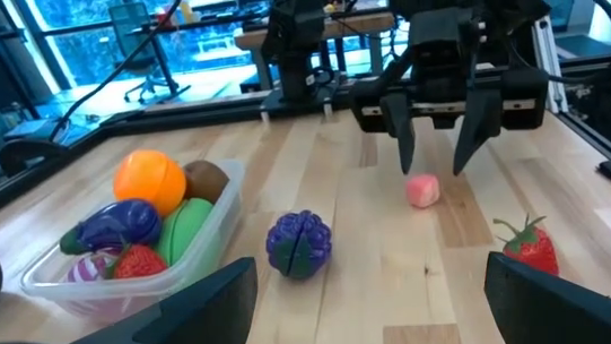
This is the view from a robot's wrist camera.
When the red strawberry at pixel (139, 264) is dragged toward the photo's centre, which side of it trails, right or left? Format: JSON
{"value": "left"}

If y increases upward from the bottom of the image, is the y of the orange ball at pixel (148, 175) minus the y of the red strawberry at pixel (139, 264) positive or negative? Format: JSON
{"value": "positive"}

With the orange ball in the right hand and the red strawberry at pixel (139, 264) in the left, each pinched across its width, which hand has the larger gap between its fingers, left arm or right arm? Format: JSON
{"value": "right arm"}

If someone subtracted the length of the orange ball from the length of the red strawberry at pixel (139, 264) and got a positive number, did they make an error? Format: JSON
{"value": "yes"}

